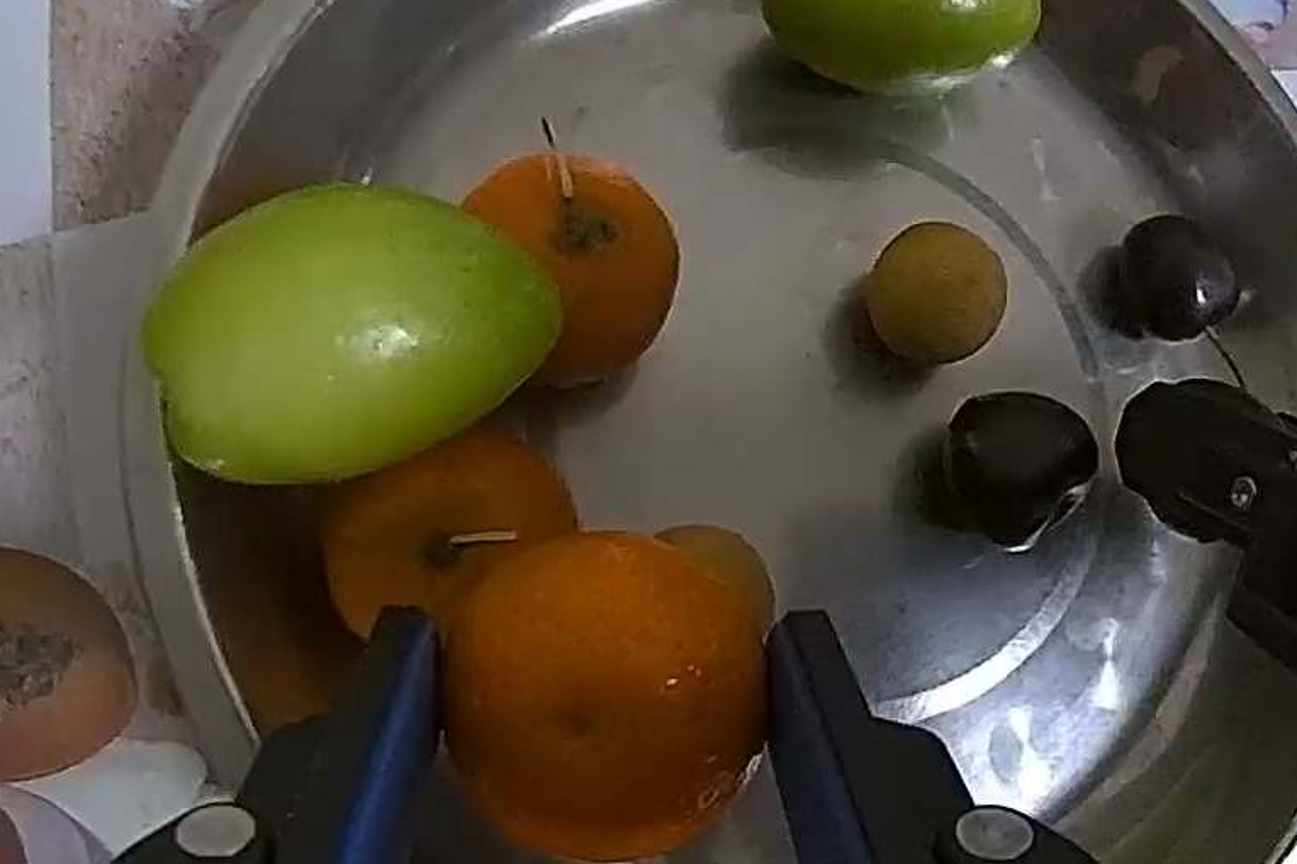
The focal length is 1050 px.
Operator: Does the width of the green mango seen at column 331, row 333 exceed 2 centimeters? Return a boolean.
Robot: true
Operator: How much distance lies between the green mango seen at column 331, row 333 and the dark fruit seen at column 1019, row 455, point to point? Reply in plain English.
Robot: approx 11.2 centimeters
Operator: Measure the green mango seen at column 331, row 333 for me, longest side. Reply in plain English.
Robot: It measures roughly 5.1 centimeters.
Operator: What's the depth to the green mango seen at column 331, row 333? Reply in plain English.
Robot: 12.1 centimeters from the camera.
